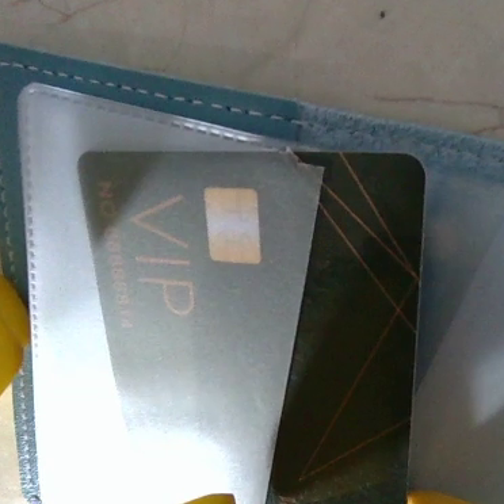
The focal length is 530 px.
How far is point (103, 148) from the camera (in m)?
0.089
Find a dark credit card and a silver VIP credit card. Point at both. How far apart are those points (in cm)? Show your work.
Dark credit card: at (350, 386), depth ~ 8.5 cm
Silver VIP credit card: at (199, 320), depth ~ 9.2 cm
Difference across the image ~ 2.7 cm
Depth difference = 9.2 - 8.5 = 0.7 cm
Straight-line distance = sqrt(difference across the image**2 + depth difference**2) = sqrt(2.7**2 + 0.7**2) = 2.8 cm
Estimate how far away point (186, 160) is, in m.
0.082
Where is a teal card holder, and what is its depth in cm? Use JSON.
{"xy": [4, 157], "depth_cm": 9.7}
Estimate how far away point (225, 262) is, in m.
0.086
